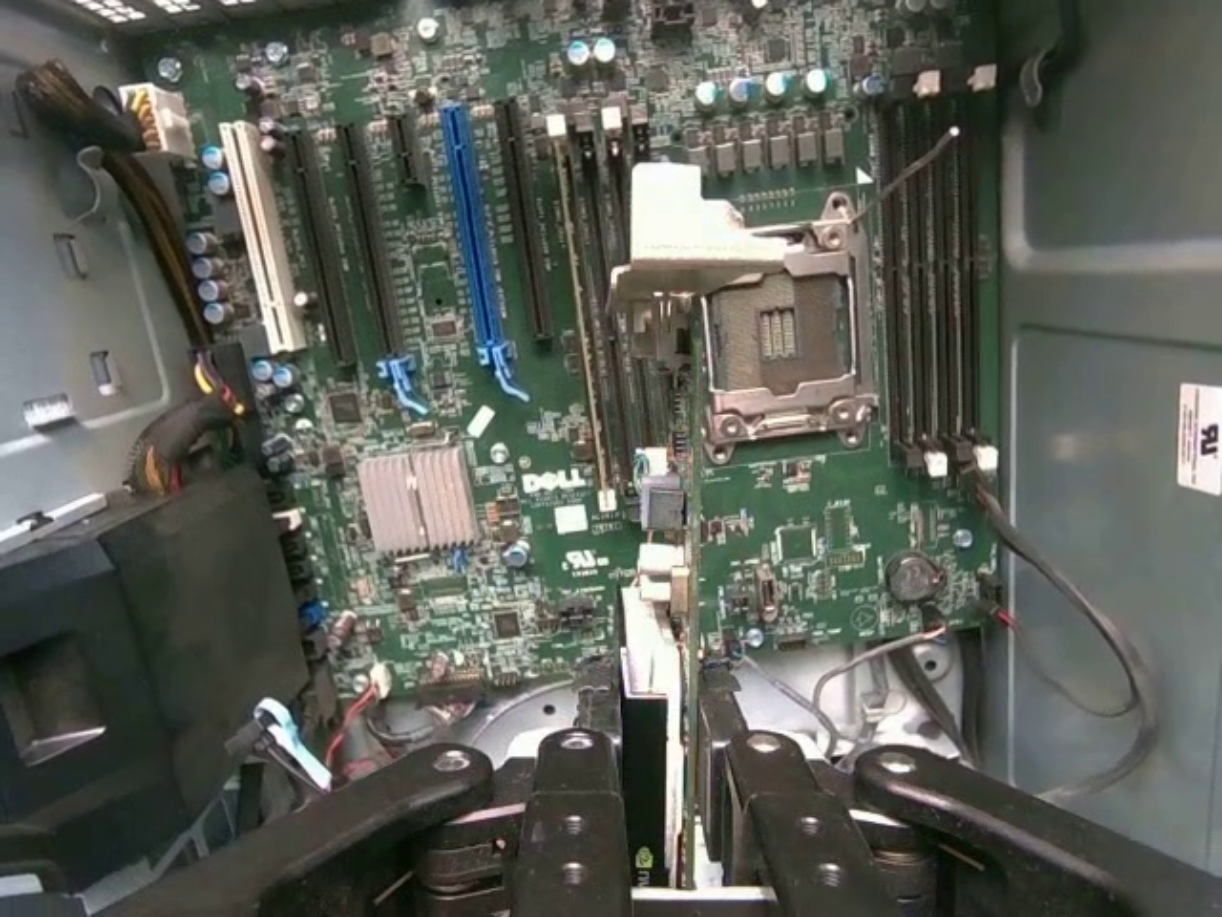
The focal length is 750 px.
Prompt: narrower than 30 millimetres, the finned metal heatsink at x=417, y=491? Return a boolean.
Response: False

Prompt: How far back from the lens is the finned metal heatsink at x=417, y=491 in mm? No need to be exact.
Response: 315 millimetres or so.

Prompt: Find the real distance, not the image one, between the green motherboard at x=478, y=377 and the finned metal heatsink at x=417, y=491. Report lengths in mm. No need to be exact.
Response: My estimate is 54 millimetres.

